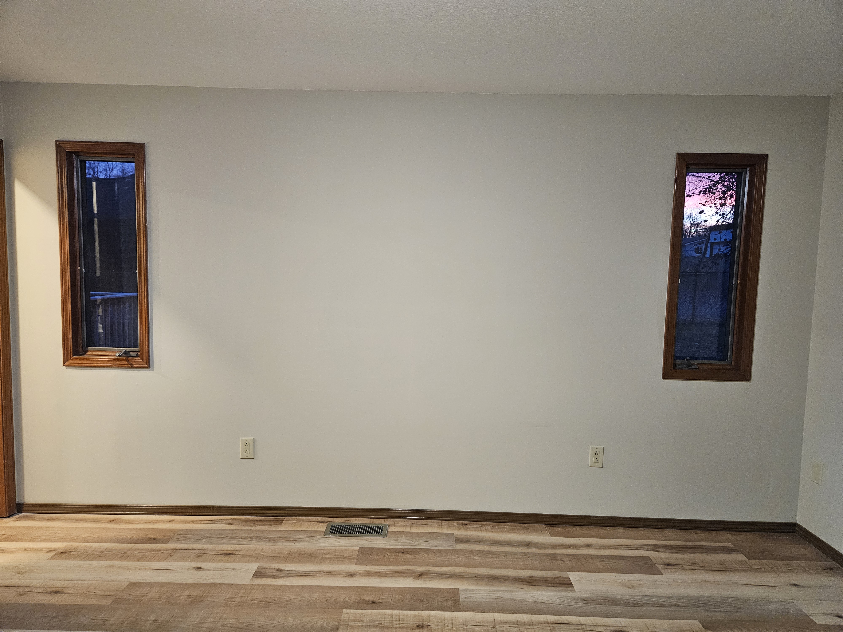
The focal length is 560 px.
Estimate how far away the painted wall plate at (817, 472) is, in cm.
303.7
